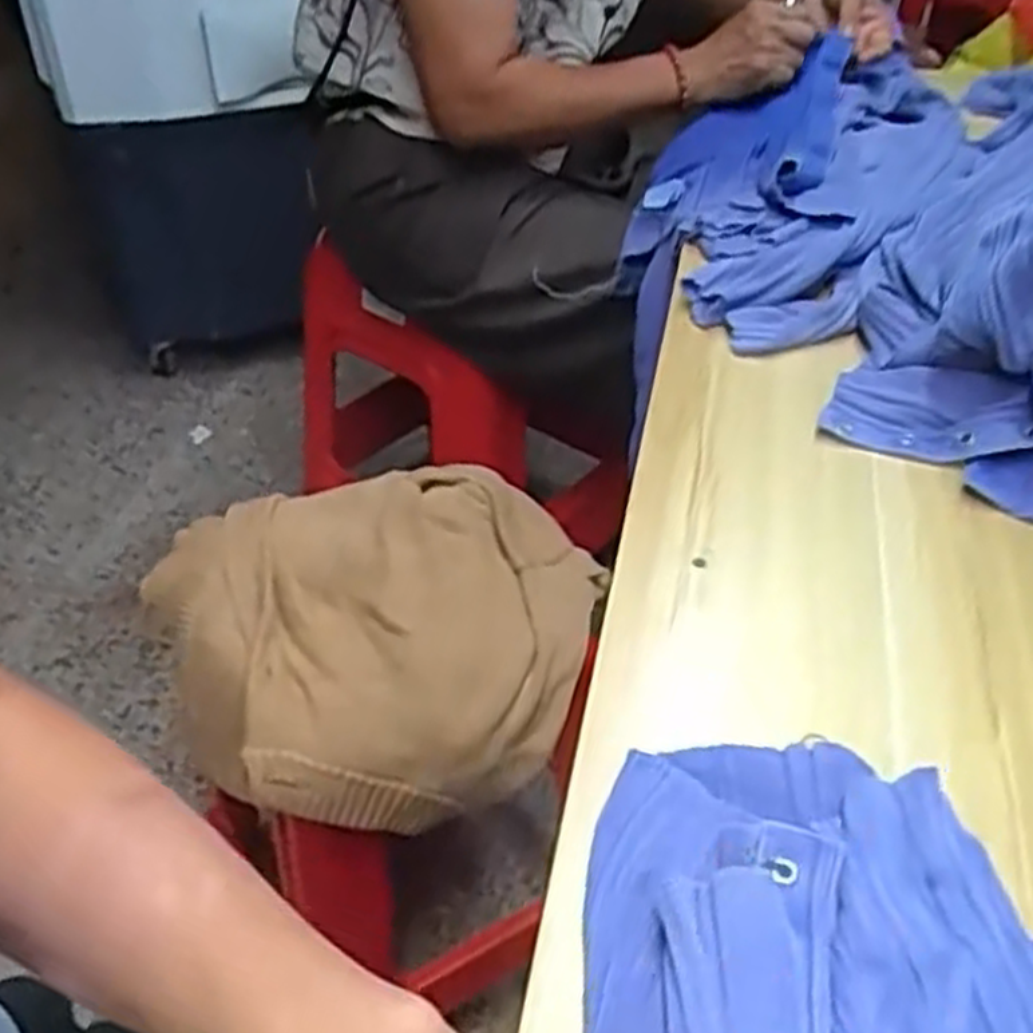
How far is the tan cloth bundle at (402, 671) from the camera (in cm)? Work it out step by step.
Endpoints: (138, 594), (604, 594)
True span ≈ 38.6 cm
Span in the image = 604 − 138 = 466 px
Focal length ≈ 1070 px
Distance = focal length × true span ÷ span in the image = 1070 × 38.6 ÷ 466 = 88.6 cm
